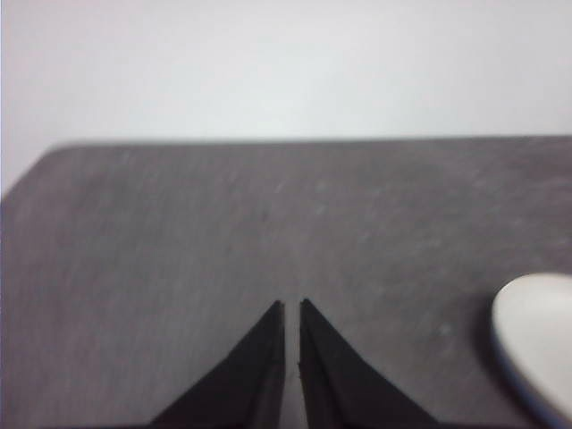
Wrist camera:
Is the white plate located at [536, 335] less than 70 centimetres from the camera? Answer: yes
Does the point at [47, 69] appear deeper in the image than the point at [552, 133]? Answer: no
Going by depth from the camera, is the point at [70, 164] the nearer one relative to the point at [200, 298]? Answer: no
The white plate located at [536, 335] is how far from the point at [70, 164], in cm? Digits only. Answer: 66.5
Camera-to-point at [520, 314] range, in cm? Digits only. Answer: 38.0
